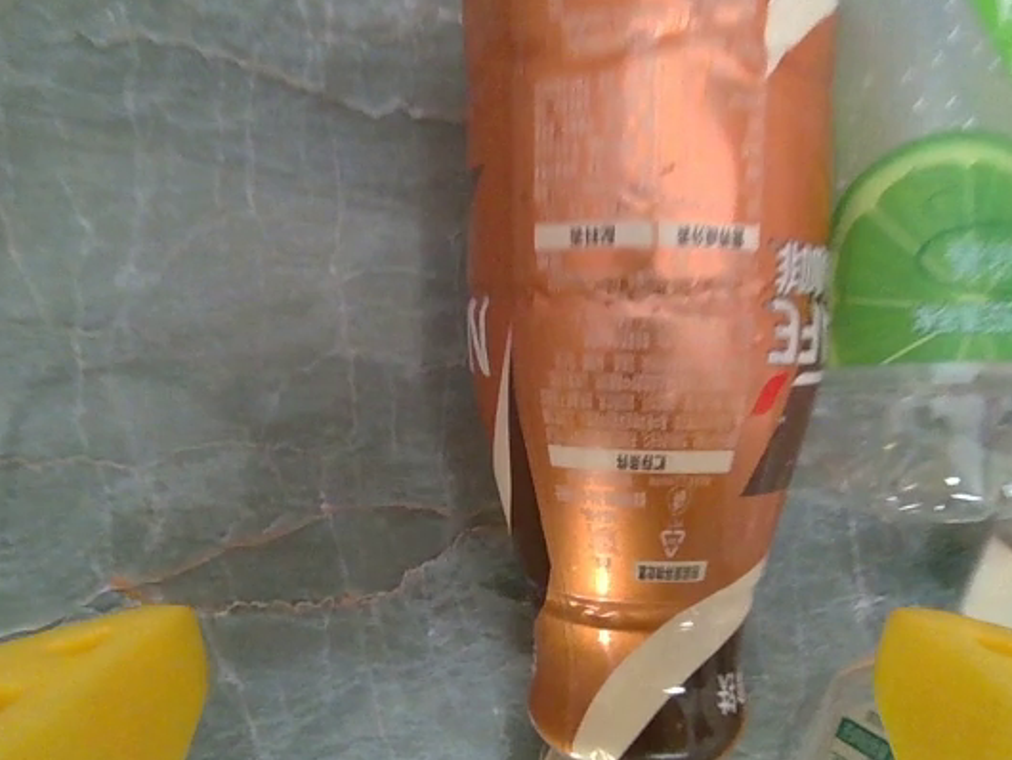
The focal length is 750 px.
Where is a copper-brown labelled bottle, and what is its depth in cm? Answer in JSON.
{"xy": [646, 325], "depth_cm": 9.8}
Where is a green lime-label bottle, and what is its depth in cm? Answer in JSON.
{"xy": [969, 228], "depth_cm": 11.3}
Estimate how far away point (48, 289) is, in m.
0.13
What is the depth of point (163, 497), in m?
0.13
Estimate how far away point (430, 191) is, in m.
0.15
